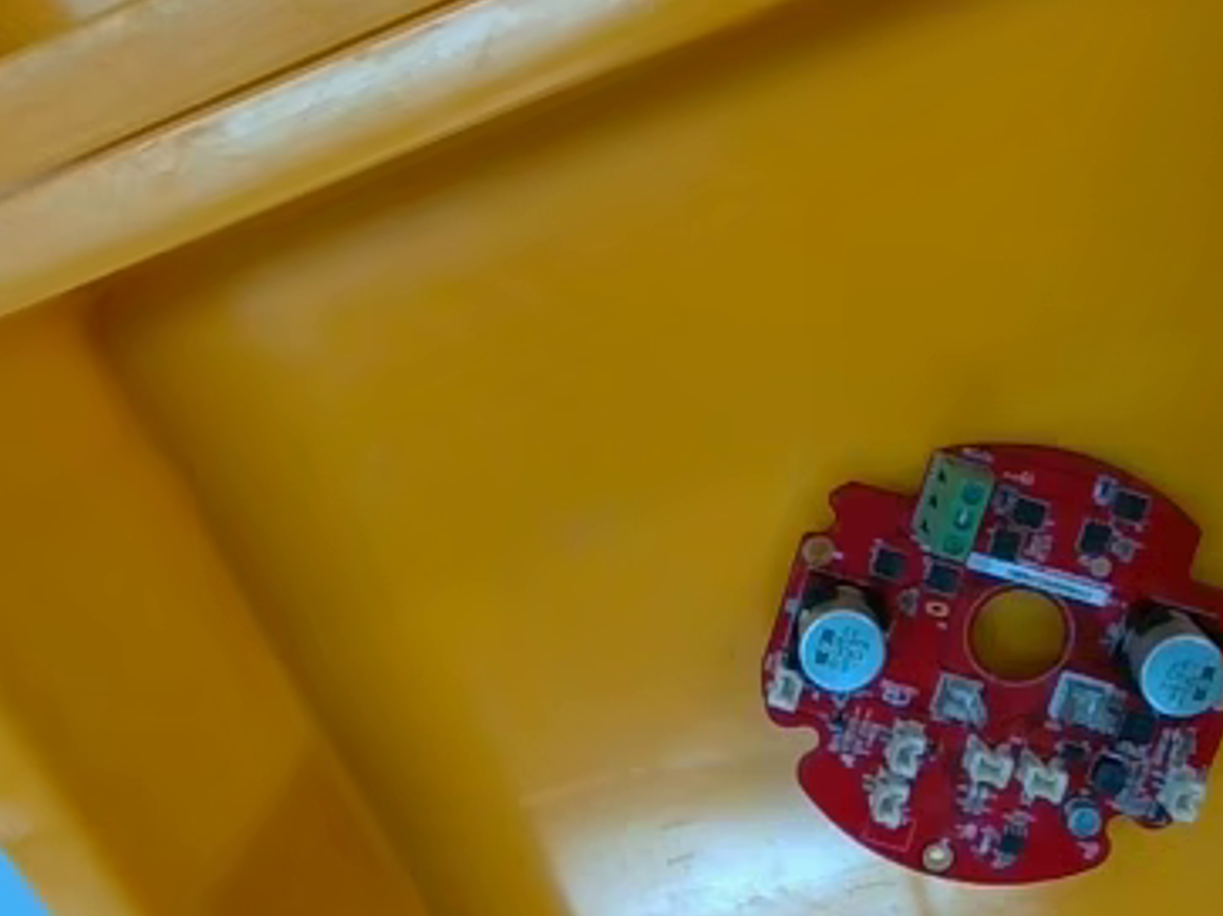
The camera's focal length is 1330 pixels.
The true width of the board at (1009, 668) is 9.0 centimetres.
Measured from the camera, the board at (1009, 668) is 26.0 centimetres away.
